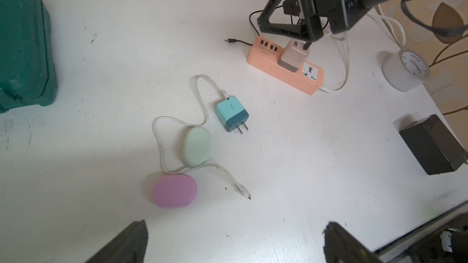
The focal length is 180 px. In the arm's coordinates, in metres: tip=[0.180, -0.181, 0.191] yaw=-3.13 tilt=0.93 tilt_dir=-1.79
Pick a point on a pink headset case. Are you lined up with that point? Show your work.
Pink headset case: at (174, 191)
Spot straight below the gripper: (197, 222)
Gap right in the picture ≈ -0.035 m
Gap up in the picture ≈ 0.035 m
Picture right, in the arm's axes = (cos(yaw), sin(yaw)) = (cos(-3.13), sin(-3.13)) = (-1.000, -0.012)
Picture up, in the arm's axes = (-sin(yaw), cos(yaw)) = (0.012, -1.000)
Move = gap right * picture right + gap up * picture up = -0.035 * (-1.000, -0.012) + 0.035 * (0.012, -1.000) = (0.035, -0.035) m
Target = tip + move = (0.180, -0.181) + (0.035, -0.035) = (0.215, -0.216) m
Distance to move = sqrt(0.035^2 + (-0.035)^2) = 0.049 m
Lined up (within 0.02 m)? 0.049 >= 0.02, so no
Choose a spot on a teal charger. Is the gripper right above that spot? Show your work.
Teal charger: at (232, 114)
Spot straight below the gripper: (197, 222)
Gap right in the picture ≈ 0.041 m
Gap up in the picture ≈ 0.148 m
Picture right, in the arm's axes = (cos(yaw), sin(yaw)) = (cos(-3.13), sin(-3.13)) = (-1.000, -0.012)
Picture up, in the arm's axes = (-sin(yaw), cos(yaw)) = (0.012, -1.000)
Move = gap right * picture right + gap up * picture up = 0.041 * (-1.000, -0.012) + 0.148 * (0.012, -1.000) = (-0.039, -0.148) m
Target = tip + move = (0.180, -0.181) + (-0.039, -0.148) = (0.141, -0.329) m
Distance to move = sqrt((-0.039)^2 + (-0.148)^2) = 0.153 m
Lined up (within 0.02 m)? 0.153 >= 0.02, so no
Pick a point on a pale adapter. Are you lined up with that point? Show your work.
Pale adapter: at (294, 55)
Spot straight below the gripper: (197, 222)
Gap right in the picture ≈ 0.142 m
Gap up in the picture ≈ 0.249 m
Picture right, in the arm's axes = (cos(yaw), sin(yaw)) = (cos(-3.13), sin(-3.13)) = (-1.000, -0.012)
Picture up, in the arm's axes = (-sin(yaw), cos(yaw)) = (0.012, -1.000)
Move = gap right * picture right + gap up * picture up = 0.142 * (-1.000, -0.012) + 0.249 * (0.012, -1.000) = (-0.139, -0.251) m
Target = tip + move = (0.180, -0.181) + (-0.139, -0.251) = (0.041, -0.432) m
Distance to move = sqrt((-0.139)^2 + (-0.251)^2) = 0.287 m
Lined up (within 0.02 m)? 0.287 >= 0.02, so no
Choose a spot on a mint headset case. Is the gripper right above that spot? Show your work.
Mint headset case: at (196, 146)
Spot straight below the gripper: (197, 222)
Gap right in the picture ≈ -0.011 m
Gap up in the picture ≈ 0.094 m
Picture right, in the arm's axes = (cos(yaw), sin(yaw)) = (cos(-3.13), sin(-3.13)) = (-1.000, -0.012)
Picture up, in the arm's axes = (-sin(yaw), cos(yaw)) = (0.012, -1.000)
Move = gap right * picture right + gap up * picture up = -0.011 * (-1.000, -0.012) + 0.094 * (0.012, -1.000) = (0.012, -0.094) m
Target = tip + move = (0.180, -0.181) + (0.012, -0.094) = (0.192, -0.275) m
Distance to move = sqrt(0.012^2 + (-0.094)^2) = 0.095 m
Lined up (within 0.02 m)? 0.095 >= 0.02, so no
